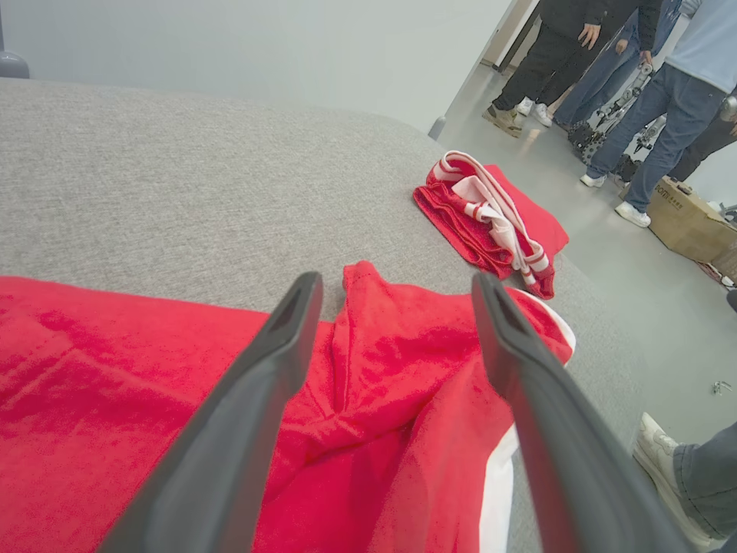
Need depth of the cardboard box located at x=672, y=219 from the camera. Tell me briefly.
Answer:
Approximately 2.21 meters.
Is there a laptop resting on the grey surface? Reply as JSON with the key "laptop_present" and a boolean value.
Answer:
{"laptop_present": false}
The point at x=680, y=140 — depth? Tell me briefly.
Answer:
Depth: 1.99 meters.
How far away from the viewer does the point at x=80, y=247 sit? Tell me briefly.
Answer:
0.18 meters, roughly.
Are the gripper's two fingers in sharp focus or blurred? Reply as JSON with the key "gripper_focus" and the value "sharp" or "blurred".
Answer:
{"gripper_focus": "blurred"}
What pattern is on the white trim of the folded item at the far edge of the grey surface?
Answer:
Red stripes
